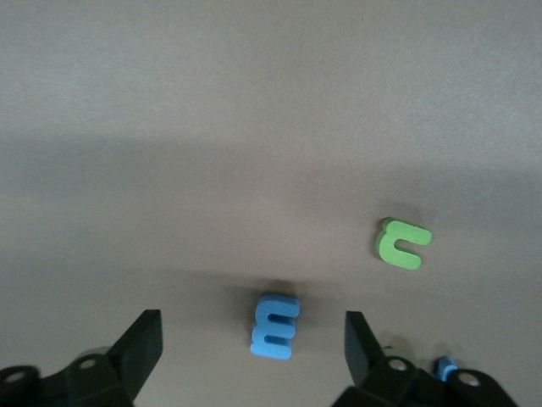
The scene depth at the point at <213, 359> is 200 millimetres.
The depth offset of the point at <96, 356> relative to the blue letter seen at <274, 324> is -75 millimetres.
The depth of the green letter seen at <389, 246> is 170 millimetres.
